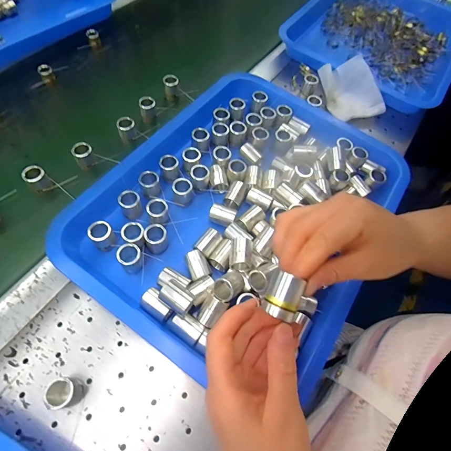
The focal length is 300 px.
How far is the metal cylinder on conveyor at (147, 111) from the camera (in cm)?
43.1
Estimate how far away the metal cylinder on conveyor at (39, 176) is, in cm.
35.6
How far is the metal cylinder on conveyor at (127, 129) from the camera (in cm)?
40.9
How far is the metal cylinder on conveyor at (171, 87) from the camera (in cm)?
46.0
